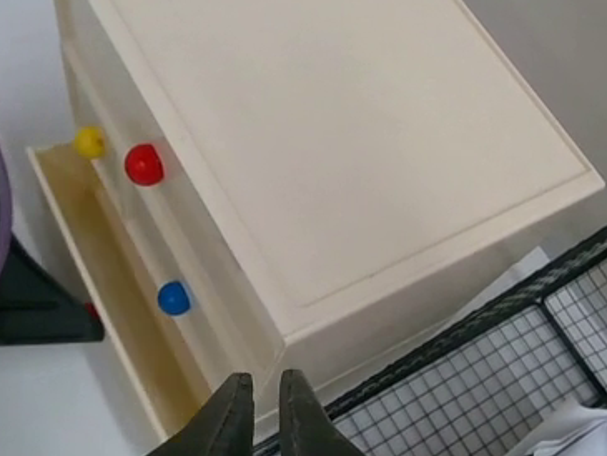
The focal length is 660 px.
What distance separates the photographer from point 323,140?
10.93 inches

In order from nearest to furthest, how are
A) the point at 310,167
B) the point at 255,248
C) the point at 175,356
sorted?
the point at 255,248, the point at 310,167, the point at 175,356

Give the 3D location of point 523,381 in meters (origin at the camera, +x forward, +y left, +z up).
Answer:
(0.508, -0.172, -0.121)

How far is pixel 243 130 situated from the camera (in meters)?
0.272

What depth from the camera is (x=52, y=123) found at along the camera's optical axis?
533mm

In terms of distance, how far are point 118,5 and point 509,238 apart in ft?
0.636

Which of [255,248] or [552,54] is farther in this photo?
[552,54]

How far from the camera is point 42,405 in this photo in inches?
16.83

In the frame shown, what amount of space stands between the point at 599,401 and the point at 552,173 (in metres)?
0.294

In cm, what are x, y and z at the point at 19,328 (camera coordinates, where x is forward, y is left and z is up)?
(37.9, 16.8, -5.9)

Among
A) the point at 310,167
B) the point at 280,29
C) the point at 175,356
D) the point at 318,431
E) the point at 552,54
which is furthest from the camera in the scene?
the point at 552,54

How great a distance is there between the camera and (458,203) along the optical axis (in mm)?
277

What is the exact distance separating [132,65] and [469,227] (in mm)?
154

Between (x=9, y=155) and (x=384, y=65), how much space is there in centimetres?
33.7

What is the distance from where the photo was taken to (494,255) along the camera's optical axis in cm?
29.7

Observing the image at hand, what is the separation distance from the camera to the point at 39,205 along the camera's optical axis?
1.630ft

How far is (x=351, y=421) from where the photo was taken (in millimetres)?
107

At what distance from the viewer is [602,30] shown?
0.484 metres

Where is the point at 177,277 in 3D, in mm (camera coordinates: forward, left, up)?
(357, 69, -27)

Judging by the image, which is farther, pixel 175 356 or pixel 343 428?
pixel 175 356

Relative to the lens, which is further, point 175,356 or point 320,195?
point 175,356

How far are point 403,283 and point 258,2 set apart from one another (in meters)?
0.147

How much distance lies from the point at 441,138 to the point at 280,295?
0.106 metres
